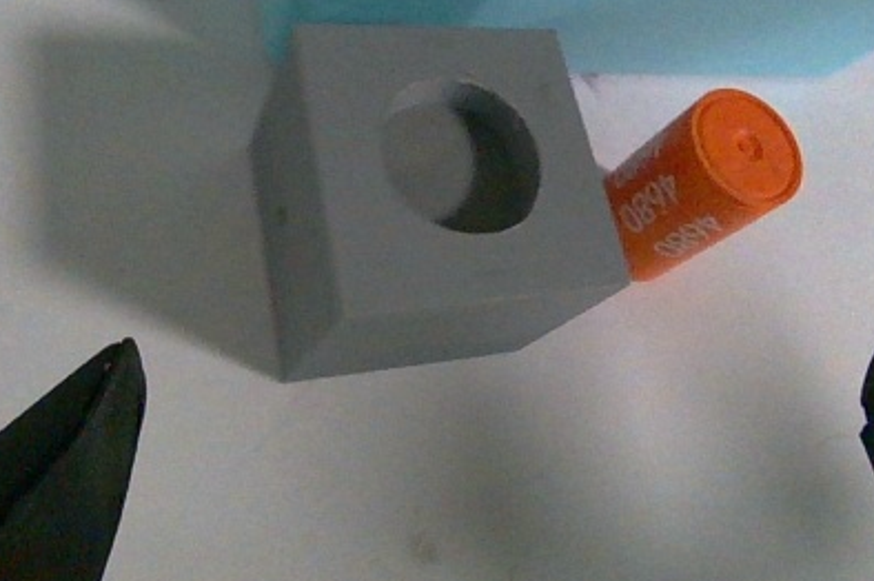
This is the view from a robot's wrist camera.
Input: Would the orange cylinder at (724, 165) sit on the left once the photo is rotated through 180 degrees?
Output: yes
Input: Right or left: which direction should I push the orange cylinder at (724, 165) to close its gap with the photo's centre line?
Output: left
